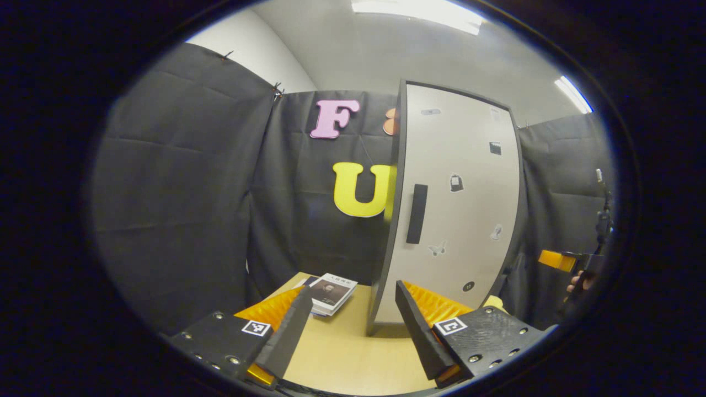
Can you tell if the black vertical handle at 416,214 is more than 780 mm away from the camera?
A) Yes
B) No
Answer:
B
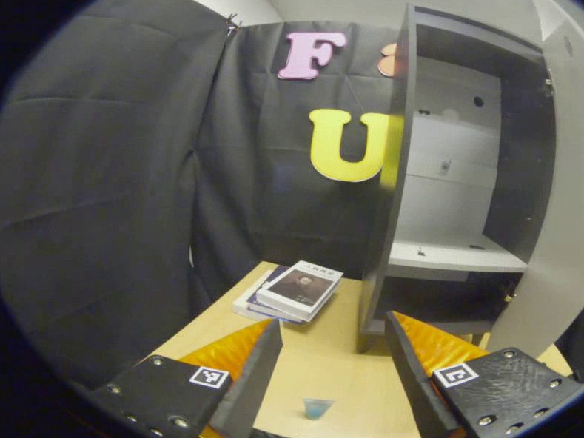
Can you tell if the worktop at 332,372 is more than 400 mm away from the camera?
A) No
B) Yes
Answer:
B
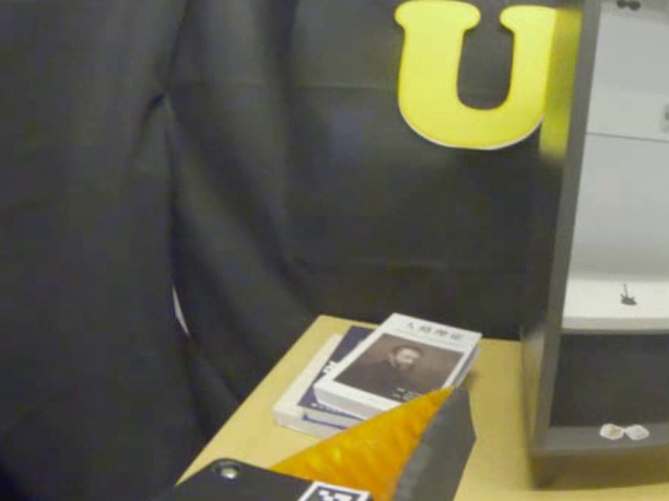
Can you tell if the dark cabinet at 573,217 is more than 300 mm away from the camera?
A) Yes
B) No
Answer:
A
